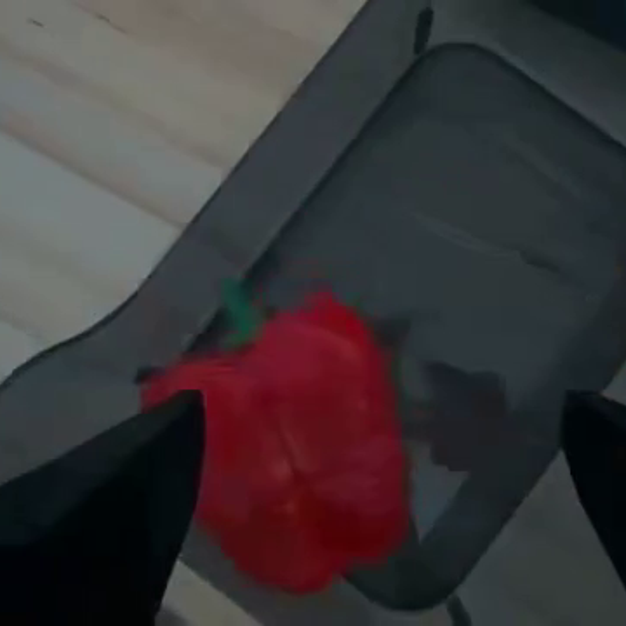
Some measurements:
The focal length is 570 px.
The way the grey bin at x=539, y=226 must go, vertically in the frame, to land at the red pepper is down.
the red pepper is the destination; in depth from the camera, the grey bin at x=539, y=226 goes closer
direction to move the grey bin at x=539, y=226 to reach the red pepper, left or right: left
